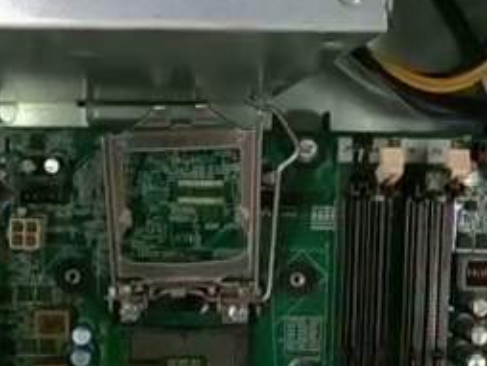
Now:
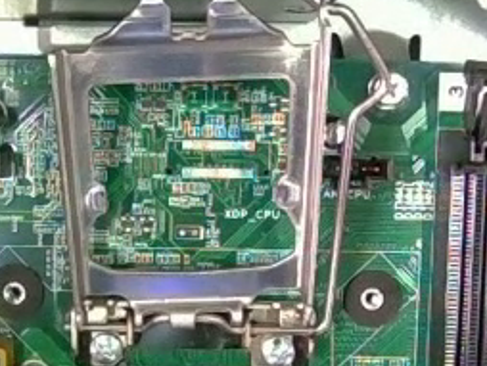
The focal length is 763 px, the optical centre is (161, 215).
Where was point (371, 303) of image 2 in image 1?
[297, 282]
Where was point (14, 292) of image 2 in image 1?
[72, 275]
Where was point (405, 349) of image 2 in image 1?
[319, 311]
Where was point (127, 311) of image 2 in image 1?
[144, 287]
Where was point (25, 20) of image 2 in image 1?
[78, 103]
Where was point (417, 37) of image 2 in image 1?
[327, 113]
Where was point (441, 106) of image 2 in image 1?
[340, 158]
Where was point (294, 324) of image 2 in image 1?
[248, 296]
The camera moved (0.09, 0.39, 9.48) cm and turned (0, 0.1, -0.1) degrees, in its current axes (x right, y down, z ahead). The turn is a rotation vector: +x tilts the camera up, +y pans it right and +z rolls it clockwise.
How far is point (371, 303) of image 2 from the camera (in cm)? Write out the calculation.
Match in image 1: (297, 282)
Lens distortion: small
Corrected for the turn = (297, 282) rotated by (0, -0.1, 0.1) degrees = (296, 282)
Disparity in x = 296 - 371 = -75 px
Pixels from centre = 296 - 161 = 135 px
Depth = (focal length * move right - pixels from centre * move ahead) / disparity = (763 * 0.09 - 135 * 9.48) / (-75) = (68.67 - 1279.8) / (-75) = -1211.13 / (-75) = 16.1 cm
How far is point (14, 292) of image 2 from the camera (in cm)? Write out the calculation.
Match in image 1: (72, 275)
Lens distortion: small
Corrected for the turn = (72, 275) rotated by (0, -0.1, 0.1) degrees = (71, 275)
Disparity in x = 71 - 14 = 57 px
Pixels from centre = 71 - 161 = -90 px
Depth = (focal length * move right - pixels from centre * move ahead) / disparity = (763 * 0.09 - (-90) * 9.48) / 57 = (68.67 - (-853.2)) / 57 = 921.87 / 57 = 16.2 cm
